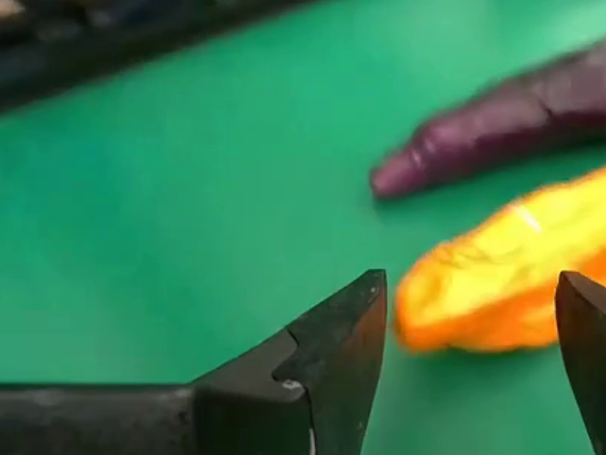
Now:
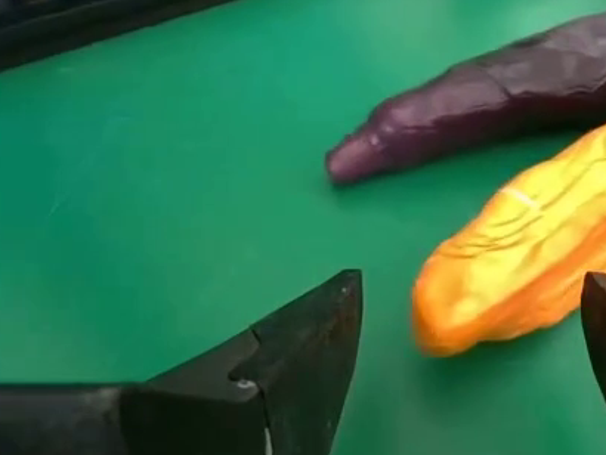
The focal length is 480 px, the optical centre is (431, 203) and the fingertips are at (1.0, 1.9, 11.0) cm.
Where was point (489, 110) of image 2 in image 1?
[530, 128]
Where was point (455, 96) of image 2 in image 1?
[497, 115]
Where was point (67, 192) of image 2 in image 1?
[129, 206]
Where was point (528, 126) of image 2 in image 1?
[571, 142]
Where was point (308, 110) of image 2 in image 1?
[353, 124]
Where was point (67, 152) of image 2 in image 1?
[129, 168]
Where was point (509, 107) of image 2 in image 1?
[550, 125]
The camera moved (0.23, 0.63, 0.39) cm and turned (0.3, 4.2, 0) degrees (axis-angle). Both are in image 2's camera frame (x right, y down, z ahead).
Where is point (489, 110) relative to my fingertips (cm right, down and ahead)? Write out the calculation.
Same point in image 1: (530, 128)
Lens distortion: small
Without the rotation = (530, 128) rotated by (-0.3, -4.2, 0) degrees = (494, 131)
Disparity in y = 131 − 110 = 21 px
Pixels from centre = 131 − 203 = -72 px
Depth = (focal length × move down − pixels from centre × move ahead) / disparity = (480 × 0.63 − (-72) × 0.39) / 21 = (302.4 − (-28.08)) / 21 = 330.48 / 21 = 15.7 cm
Right of the camera = (x − centre x) × depth / focal length = (489 − 431) × 15.7 / 480 = 1.9 cm
Down from the camera = (y − centre y) × depth / focal length = (110 − 203) × 15.7 / 480 = -3.0 cm
From the fingertips = (right, down, depth) − fingertips = (1.9, -3.0, 15.7) − (1.0, 1.9, 11.0) = (0.9, -4.9, 4.7) cm
Between the fingers? no
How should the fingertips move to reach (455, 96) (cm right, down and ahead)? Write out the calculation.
Same point in image 1: (497, 115)
Lens distortion: small
Without the rotation = (497, 115) rotated by (-0.3, -4.2, 0) degrees = (461, 118)
Disparity in y = 118 − 96 = 22 px
Pixels from centre = 118 − 203 = -85 px
Depth = (focal length × move down − pixels from centre × move ahead) / disparity = (480 × 0.63 − (-85) × 0.39) / 22 = (302.4 − (-33.15)) / 22 = 335.55 / 22 = 15.3 cm
Right of the camera = (x − centre x) × depth / focal length = (455 − 431) × 15.3 / 480 = 0.8 cm
Down from the camera = (y − centre y) × depth / focal length = (96 − 203) × 15.3 / 480 = -3.4 cm
From the fingertips = (right, down, depth) − fingertips = (0.8, -3.4, 15.3) − (1.0, 1.9, 11.0) = (-0.2, -5.3, 4.3) cm
Between the fingers? no
